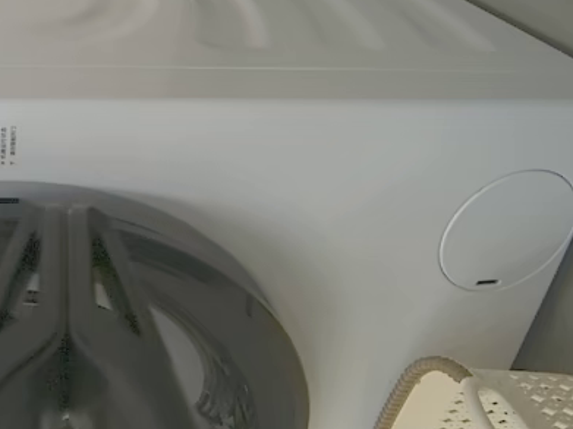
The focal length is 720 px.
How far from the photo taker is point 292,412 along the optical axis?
2.013 ft

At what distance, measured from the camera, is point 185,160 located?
1.574 feet

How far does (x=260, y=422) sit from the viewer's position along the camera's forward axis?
24.01 inches

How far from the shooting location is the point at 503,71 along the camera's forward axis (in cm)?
57.1

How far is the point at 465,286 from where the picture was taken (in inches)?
25.11

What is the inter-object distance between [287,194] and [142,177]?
0.337 feet

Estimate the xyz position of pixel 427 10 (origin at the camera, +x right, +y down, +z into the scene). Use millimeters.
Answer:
(116, -173, 655)

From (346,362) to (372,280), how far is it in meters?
0.089

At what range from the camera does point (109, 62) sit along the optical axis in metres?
0.465

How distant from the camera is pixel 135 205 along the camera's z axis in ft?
1.564

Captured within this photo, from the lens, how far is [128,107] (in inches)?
17.31

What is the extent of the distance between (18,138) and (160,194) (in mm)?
108

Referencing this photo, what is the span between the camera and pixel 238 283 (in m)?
0.499

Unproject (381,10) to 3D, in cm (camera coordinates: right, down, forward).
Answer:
(7.9, -17.0, 63.6)

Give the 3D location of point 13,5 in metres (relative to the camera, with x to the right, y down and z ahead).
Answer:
(-0.197, -0.156, 0.502)
